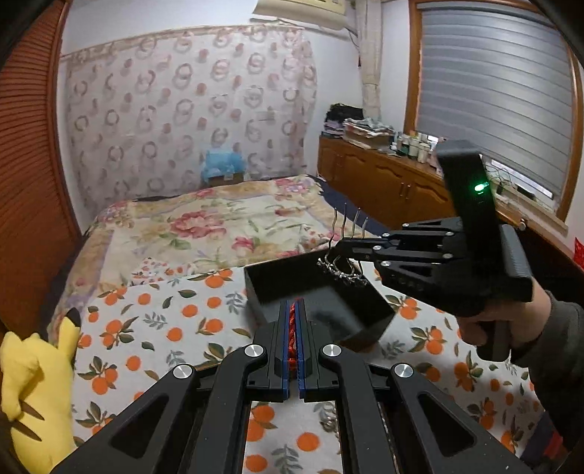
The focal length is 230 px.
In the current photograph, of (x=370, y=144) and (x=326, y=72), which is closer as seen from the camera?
(x=370, y=144)

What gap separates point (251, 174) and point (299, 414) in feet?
6.845

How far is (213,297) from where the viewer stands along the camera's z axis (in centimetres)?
29.1

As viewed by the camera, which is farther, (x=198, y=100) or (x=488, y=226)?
(x=198, y=100)

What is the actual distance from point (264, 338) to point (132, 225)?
1.198 meters

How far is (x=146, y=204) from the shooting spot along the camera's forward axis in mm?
1139

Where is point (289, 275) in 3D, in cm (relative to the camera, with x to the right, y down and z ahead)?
(-0.4, 5.0, 29.2)

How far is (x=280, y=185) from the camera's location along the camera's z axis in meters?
1.432

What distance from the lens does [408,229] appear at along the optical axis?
0.207 meters

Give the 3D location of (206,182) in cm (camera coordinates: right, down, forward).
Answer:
(-73.1, -47.5, 182.6)

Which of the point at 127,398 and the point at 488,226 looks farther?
the point at 127,398

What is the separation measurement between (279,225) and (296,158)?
4.413 feet

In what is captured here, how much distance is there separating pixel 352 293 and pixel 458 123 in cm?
183.8

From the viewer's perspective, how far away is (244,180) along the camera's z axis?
2.062 metres

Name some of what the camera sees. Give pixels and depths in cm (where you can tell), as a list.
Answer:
- red string bracelet [291, 323]
- orange-print cloth [151, 330]: 23.2 cm
- yellow plush toy [35, 386]
- floral quilt [218, 226]: 100.7 cm
- black open box [322, 293]: 30.7 cm
- comb [341, 274]

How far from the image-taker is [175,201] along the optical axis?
47.62 inches

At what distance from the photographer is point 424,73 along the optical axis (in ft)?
4.441

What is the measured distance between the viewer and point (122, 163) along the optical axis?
1491mm
